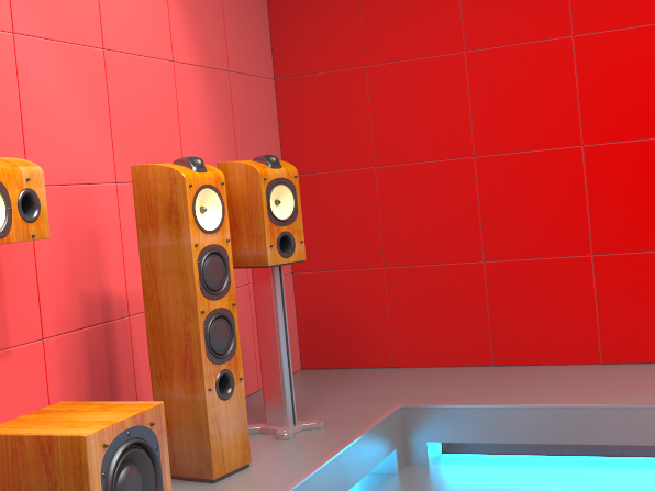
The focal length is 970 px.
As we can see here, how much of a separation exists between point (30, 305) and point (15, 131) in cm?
56

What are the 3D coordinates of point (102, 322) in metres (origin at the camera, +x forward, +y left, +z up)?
(3.48, 0.80, -0.27)

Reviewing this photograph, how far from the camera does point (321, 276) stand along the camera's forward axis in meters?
4.96

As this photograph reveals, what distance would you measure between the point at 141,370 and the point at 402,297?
5.14 feet

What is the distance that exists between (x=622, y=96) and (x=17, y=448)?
3.06 m

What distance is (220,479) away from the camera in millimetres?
3166

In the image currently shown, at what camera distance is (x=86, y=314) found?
340 centimetres

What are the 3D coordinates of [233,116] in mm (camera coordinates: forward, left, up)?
(4521, 438, 600)

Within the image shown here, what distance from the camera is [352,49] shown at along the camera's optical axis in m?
4.80

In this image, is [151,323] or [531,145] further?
[531,145]

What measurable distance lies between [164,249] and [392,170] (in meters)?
1.87

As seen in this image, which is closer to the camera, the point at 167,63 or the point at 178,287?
the point at 178,287

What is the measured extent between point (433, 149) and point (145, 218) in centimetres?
191

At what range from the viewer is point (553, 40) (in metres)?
4.43

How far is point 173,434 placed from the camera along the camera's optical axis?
3203mm

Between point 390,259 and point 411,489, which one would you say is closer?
point 411,489

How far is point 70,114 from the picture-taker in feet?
11.1

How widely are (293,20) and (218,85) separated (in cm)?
73

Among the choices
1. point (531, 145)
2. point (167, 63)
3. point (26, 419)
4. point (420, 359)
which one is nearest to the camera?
point (26, 419)

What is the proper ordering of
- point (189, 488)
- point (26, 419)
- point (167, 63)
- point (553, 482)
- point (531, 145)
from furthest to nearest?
1. point (531, 145)
2. point (167, 63)
3. point (553, 482)
4. point (189, 488)
5. point (26, 419)

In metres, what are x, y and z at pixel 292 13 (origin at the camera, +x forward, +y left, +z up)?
(4.90, 0.18, 1.18)

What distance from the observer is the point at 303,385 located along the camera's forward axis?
4632 mm

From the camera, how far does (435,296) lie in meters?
4.75
